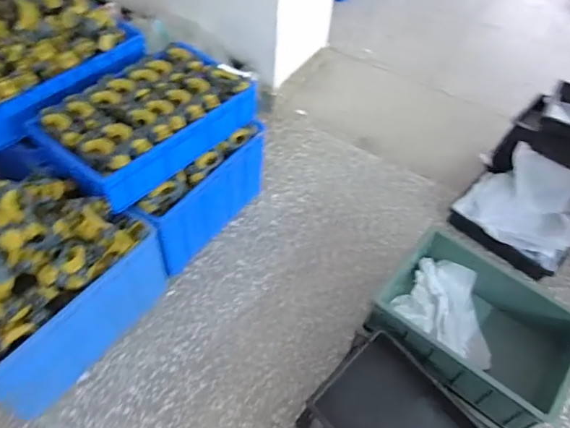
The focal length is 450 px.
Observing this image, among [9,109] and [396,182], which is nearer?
[9,109]

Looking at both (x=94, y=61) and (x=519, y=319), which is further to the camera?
(x=94, y=61)

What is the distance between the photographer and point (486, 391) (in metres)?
1.117

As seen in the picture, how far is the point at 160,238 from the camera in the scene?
135.5 centimetres

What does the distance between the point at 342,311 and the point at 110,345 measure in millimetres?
775

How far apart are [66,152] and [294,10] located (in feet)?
3.813

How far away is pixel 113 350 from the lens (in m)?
1.407

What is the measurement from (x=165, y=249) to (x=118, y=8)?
54.17 inches

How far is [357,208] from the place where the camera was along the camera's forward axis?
5.938ft

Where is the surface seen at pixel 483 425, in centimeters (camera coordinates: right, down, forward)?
(49.2, 52.3, 111.1)

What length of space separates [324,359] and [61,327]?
76.2 centimetres

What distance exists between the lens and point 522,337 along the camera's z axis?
1214mm

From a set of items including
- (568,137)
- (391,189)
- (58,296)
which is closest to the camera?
(58,296)

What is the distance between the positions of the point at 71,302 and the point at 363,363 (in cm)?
80.9

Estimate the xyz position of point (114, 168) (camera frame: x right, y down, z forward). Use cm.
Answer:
(-45.4, -12.0, 119.2)

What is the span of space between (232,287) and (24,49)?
986mm

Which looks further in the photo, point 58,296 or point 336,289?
point 336,289

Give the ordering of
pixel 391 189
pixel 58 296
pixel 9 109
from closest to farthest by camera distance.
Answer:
pixel 58 296
pixel 9 109
pixel 391 189

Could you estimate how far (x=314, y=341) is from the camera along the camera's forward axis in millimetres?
1441

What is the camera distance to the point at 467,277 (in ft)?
4.443

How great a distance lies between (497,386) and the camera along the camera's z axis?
3.630ft

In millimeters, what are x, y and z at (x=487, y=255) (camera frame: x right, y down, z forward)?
(746, 154, 1657)

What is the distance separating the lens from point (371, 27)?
2592 mm
